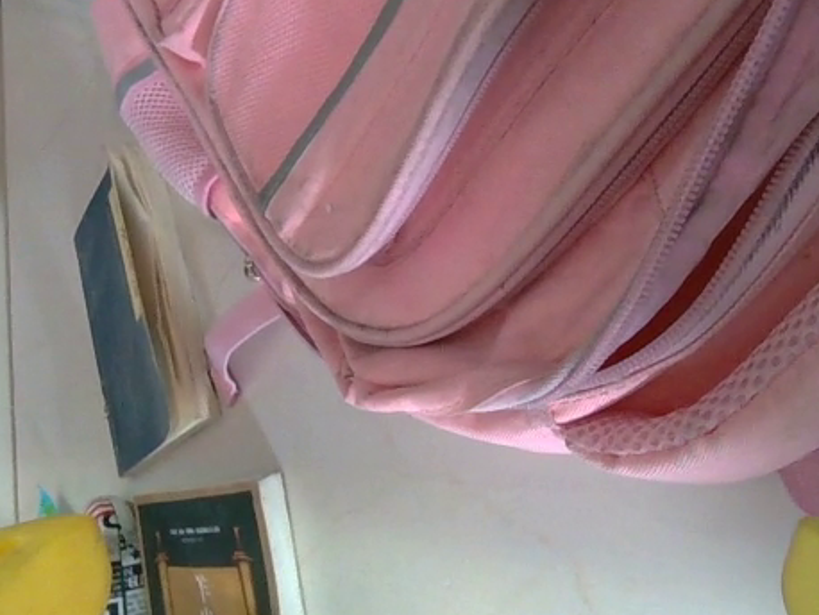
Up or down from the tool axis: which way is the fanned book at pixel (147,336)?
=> Down
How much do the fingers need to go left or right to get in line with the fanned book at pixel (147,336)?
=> Left 18.0 cm
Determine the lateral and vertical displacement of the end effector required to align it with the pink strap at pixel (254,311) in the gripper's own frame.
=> Left 9.8 cm; down 9.6 cm
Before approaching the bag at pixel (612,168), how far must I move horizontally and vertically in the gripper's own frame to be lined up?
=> Right 3.9 cm; up 2.7 cm
